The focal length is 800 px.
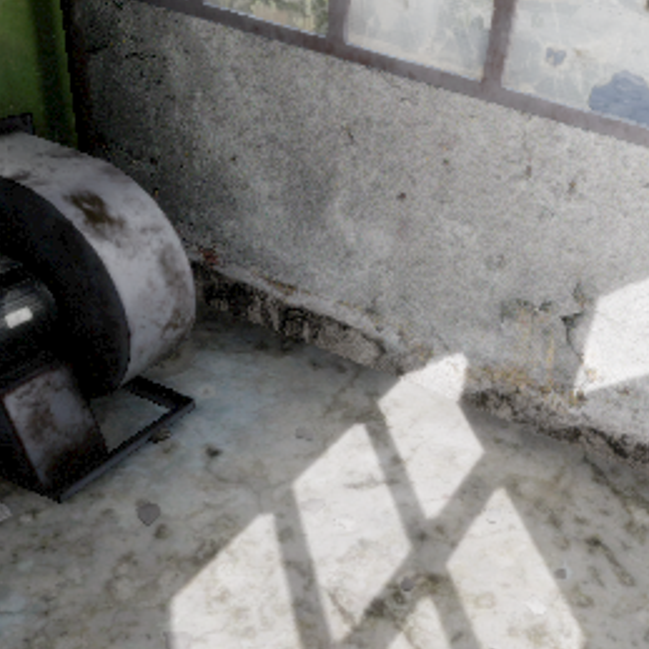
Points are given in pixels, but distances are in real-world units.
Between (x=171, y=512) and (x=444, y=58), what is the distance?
51.7 ft

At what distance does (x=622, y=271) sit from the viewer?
5.76 meters

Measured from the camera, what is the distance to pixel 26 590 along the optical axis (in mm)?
5185

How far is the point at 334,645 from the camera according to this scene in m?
4.82

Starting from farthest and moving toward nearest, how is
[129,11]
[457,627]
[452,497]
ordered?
[129,11] → [452,497] → [457,627]

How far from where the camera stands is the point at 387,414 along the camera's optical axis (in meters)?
6.88

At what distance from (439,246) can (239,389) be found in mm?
2101

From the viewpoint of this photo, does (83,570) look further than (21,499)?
No

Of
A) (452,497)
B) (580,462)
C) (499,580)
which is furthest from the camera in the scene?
(580,462)

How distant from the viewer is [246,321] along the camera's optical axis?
808 cm

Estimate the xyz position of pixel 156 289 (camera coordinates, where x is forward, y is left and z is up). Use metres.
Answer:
(5.76, 1.06, 0.20)

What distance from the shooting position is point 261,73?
271 inches

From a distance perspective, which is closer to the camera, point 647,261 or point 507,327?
point 647,261

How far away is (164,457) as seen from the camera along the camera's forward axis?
20.7 feet

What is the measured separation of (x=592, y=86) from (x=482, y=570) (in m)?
16.0

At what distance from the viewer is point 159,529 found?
5.64 m

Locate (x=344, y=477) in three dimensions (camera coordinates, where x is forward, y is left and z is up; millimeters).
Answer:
(6161, -186, -1187)

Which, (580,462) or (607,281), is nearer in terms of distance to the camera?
(607,281)

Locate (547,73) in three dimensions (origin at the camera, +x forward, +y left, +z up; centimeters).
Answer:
(1911, -542, 594)

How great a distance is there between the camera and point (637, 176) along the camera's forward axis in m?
5.44

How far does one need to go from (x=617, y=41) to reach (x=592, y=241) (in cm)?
2101

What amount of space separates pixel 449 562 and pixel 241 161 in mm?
3915

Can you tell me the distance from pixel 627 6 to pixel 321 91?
25360 millimetres
